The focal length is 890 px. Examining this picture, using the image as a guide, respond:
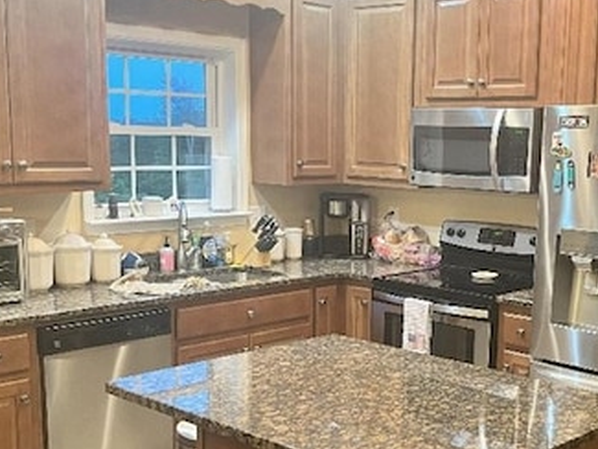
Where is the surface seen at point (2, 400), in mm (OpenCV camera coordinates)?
(-1119, 671, 3479)

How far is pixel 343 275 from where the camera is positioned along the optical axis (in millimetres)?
4592

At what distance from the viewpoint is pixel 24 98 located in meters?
3.77

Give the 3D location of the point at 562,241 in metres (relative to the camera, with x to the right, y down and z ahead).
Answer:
(1.06, 0.07, 3.50)

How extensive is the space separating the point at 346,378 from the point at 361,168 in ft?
8.23

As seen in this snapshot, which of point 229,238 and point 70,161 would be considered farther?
point 229,238

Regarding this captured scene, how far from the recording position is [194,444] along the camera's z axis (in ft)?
9.30

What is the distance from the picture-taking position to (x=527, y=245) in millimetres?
4347

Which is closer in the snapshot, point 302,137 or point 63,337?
point 63,337

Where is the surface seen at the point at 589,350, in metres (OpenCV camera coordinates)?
(1.16, 0.50, 3.44)

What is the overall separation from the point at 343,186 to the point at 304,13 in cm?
104

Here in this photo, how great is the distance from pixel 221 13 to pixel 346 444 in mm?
3302

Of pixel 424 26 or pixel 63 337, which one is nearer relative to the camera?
pixel 63 337

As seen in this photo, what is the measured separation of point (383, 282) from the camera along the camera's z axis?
440 cm

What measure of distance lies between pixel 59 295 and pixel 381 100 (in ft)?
6.44

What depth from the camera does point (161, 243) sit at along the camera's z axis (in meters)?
4.67

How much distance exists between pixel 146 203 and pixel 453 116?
1622 millimetres

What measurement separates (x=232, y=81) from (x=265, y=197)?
66 cm

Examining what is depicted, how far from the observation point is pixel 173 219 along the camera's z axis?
4.71 m

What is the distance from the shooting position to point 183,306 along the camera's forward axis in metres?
3.97

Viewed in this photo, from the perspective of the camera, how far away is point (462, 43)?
440cm
